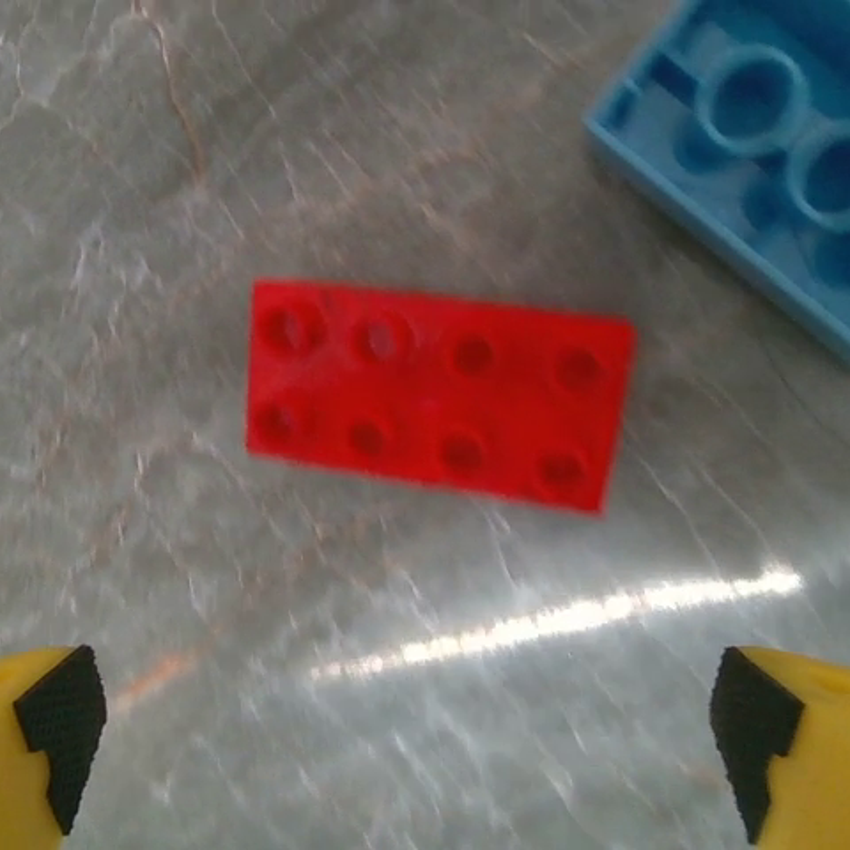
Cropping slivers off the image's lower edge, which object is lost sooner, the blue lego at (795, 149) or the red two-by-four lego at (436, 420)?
the red two-by-four lego
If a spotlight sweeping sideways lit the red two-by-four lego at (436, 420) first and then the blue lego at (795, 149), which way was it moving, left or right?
right
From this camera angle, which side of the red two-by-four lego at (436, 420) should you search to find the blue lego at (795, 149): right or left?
right
